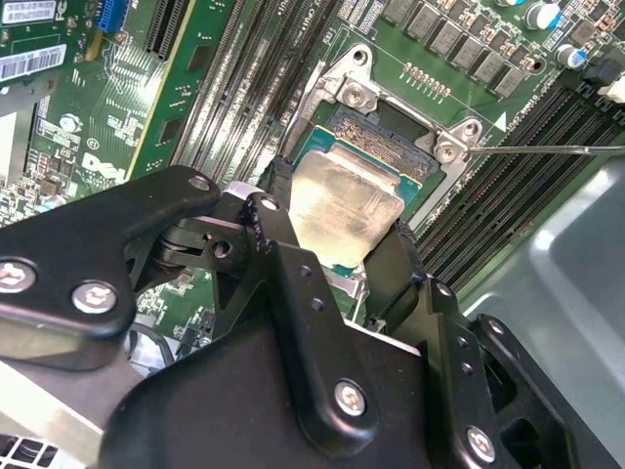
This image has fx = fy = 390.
How much distance separates the camera from the green circuit board at pixel 79,155? In meters, please. Answer "skip" if you can't see it. -> I'd say 0.172 metres.
What is the direct line distance between point 373,129 and the thin metal rod at pixel 547,149? In meters, please. Answer "skip" if you can't see it. -> Best guess: 0.064 metres.
How far is point 115,207 from me, looking through this camera? In meters, please. -> Estimated at 0.080 metres.
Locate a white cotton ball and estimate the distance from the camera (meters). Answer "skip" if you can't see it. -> skip
So how far away from us is point 451,300 in this picture? In meters, please. -> 0.117 metres or so.
